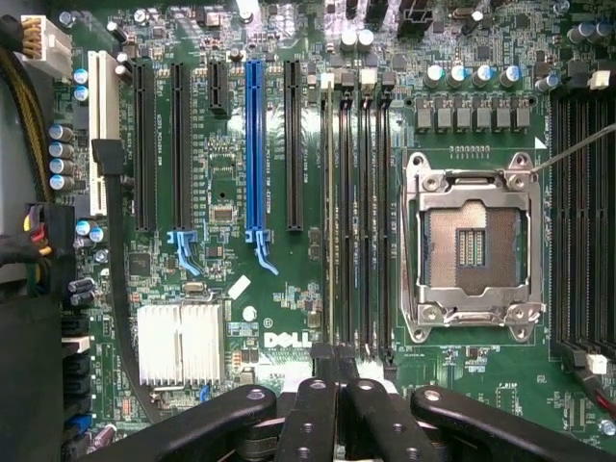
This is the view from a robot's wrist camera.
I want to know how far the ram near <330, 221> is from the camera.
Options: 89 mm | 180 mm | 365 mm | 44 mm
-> 180 mm
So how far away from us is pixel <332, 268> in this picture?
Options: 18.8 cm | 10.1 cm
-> 18.8 cm
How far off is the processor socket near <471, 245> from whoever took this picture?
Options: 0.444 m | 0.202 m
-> 0.202 m
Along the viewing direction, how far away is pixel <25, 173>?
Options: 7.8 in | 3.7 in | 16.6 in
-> 7.8 in
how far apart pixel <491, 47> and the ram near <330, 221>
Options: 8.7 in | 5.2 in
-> 5.2 in
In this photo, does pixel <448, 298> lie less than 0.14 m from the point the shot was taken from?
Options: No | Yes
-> No
